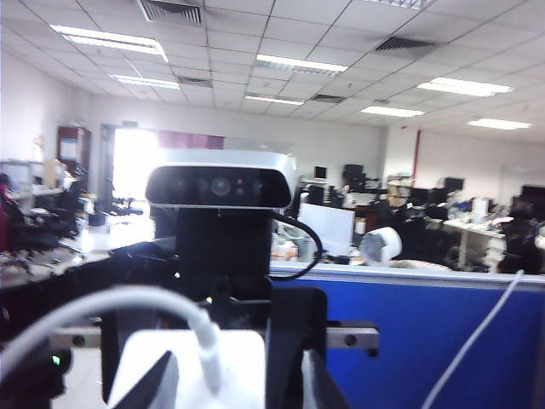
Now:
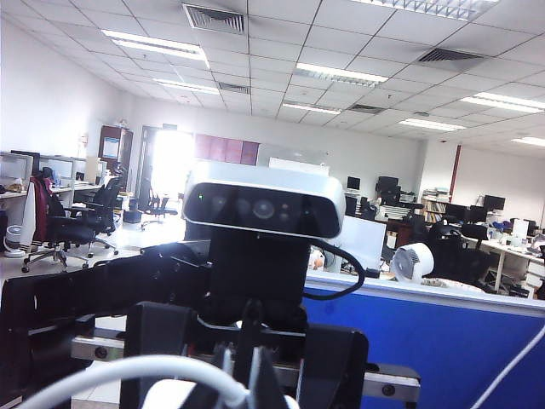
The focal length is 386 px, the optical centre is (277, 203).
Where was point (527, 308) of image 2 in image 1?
[485, 281]
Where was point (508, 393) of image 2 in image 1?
[473, 362]
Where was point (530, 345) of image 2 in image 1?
[489, 316]
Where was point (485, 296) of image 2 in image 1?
[447, 273]
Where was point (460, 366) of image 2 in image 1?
[427, 341]
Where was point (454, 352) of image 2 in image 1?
[421, 328]
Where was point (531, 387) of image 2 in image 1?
[494, 355]
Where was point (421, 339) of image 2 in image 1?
[390, 318]
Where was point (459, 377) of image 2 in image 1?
[427, 351]
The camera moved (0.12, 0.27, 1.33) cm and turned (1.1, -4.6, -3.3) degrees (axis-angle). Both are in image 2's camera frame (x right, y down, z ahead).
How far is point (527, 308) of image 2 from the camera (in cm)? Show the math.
In image 1: (485, 281)
Lens distortion: small
Without the rotation = (485, 281) rotated by (-1.1, 4.6, 3.3) degrees = (523, 306)
Shift in x = 523 − 527 = -4 px, too small to triangulate
Estimated depth ≈ 64.1 cm
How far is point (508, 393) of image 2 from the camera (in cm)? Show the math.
In image 1: (473, 362)
Lens distortion: small
Without the rotation = (473, 362) rotated by (-1.1, 4.6, 3.3) degrees = (505, 391)
Shift in x = 505 − 508 = -3 px, too small to triangulate
Estimated depth ≈ 64.9 cm
